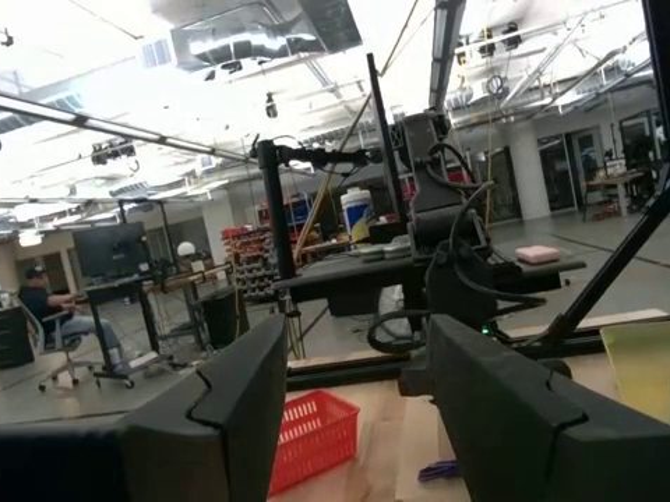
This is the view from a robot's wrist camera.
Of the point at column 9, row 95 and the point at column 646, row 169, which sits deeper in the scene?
the point at column 646, row 169
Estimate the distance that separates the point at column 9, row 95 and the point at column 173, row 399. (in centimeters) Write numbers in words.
four hundred nineteen centimetres
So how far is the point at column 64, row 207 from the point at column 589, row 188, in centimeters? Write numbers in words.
five hundred twenty-four centimetres
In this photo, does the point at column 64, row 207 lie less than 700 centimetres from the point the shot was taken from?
yep
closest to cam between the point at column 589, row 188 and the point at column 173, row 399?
the point at column 173, row 399
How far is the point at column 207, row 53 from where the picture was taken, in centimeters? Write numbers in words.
three hundred thirty-four centimetres
